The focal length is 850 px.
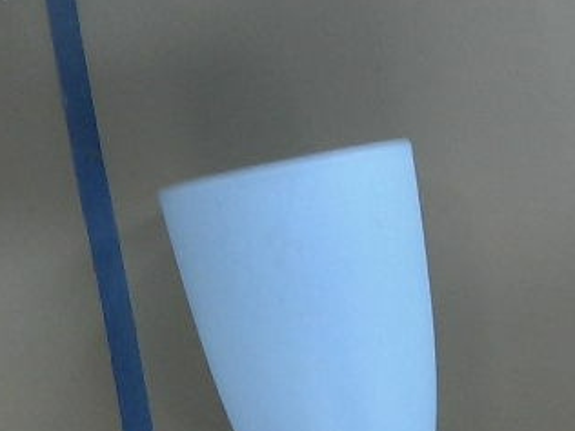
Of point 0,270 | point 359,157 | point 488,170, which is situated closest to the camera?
point 359,157

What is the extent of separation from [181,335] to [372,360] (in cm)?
8.8

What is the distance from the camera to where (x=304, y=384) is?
24.1 cm

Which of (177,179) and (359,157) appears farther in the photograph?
(177,179)

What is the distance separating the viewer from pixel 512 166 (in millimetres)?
318

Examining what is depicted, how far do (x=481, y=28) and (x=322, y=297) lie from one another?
14.2 cm

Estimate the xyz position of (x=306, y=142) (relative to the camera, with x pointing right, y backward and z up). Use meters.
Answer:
(0.007, -0.311, 0.026)

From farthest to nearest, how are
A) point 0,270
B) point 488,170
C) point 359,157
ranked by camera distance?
point 488,170 > point 0,270 > point 359,157

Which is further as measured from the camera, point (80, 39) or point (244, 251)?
point (80, 39)

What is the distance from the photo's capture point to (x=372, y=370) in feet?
0.780

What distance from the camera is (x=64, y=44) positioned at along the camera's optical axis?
0.305 metres

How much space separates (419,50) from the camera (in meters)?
0.318

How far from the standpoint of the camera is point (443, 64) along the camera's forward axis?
0.318 m

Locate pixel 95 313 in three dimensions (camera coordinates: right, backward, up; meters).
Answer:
(-0.067, -0.297, -0.035)

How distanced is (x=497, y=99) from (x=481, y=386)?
0.354ft

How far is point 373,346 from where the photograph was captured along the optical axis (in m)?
0.237

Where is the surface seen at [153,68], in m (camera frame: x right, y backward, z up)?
(-0.047, -0.307, 0.052)

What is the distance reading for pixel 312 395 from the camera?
9.48 inches

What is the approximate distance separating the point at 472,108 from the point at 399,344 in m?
0.116

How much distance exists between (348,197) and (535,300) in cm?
11.9

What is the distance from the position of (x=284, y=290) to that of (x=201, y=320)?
4.1 centimetres

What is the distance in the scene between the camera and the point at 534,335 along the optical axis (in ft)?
1.026

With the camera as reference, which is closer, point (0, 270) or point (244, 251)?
point (244, 251)
